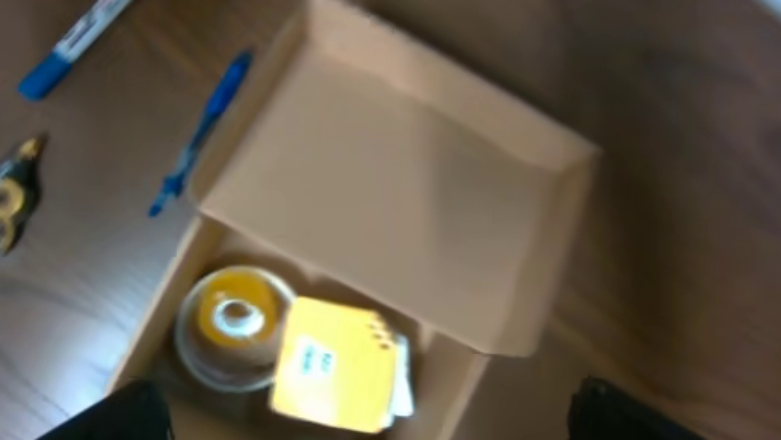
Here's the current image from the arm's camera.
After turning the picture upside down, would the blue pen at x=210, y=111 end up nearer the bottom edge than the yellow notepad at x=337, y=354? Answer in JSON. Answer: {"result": "yes"}
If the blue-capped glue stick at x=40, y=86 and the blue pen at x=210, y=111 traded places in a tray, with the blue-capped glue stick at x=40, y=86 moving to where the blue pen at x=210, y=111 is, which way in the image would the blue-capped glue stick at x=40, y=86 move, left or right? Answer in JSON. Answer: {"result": "right"}
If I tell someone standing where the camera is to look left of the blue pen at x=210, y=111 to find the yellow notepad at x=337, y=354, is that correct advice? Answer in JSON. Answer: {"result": "no"}
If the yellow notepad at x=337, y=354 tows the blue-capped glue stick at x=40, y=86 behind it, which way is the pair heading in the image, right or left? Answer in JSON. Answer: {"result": "right"}
